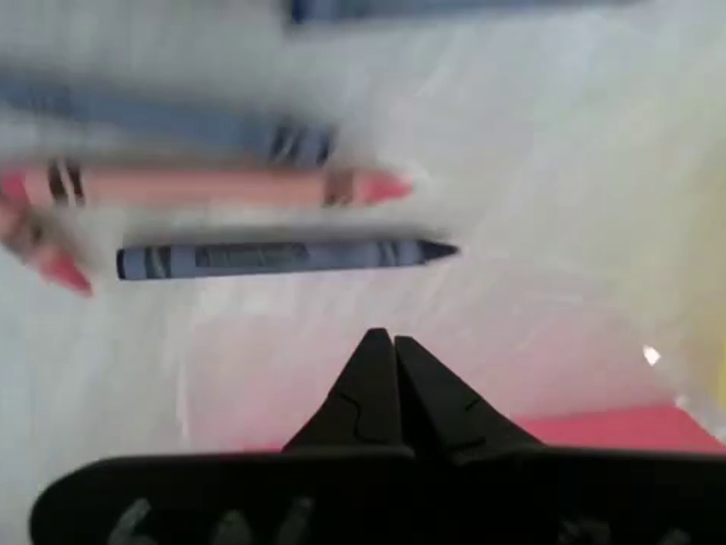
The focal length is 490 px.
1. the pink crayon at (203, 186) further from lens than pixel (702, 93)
no
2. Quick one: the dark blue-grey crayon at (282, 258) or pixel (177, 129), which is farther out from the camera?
the dark blue-grey crayon at (282, 258)
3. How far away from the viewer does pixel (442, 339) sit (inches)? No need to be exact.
6 inches
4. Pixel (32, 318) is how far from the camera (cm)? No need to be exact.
11 centimetres
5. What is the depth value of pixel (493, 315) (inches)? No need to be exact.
6 inches
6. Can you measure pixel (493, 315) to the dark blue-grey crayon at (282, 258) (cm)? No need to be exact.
7 centimetres
